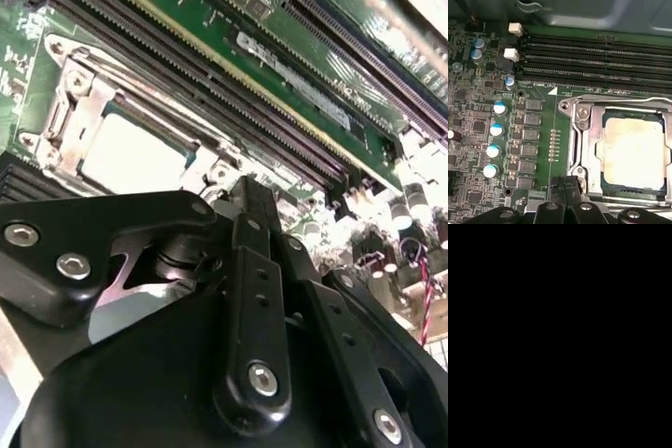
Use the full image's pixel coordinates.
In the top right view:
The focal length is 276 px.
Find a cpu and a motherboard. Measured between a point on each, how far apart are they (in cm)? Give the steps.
Cpu: at (632, 150), depth ≈ 17.9 cm
Motherboard: at (465, 127), depth ≈ 19.0 cm
Difference in the image plane ≈ 11.3 cm
Depth difference = 19.0 - 17.9 = 1.1 cm
Total distance = √(difference in the image plane² + depth difference²) = √(11.3² + 1.1²) = 11.4 cm
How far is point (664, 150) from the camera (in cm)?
18.0
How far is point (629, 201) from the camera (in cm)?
17.2
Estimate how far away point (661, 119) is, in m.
0.19
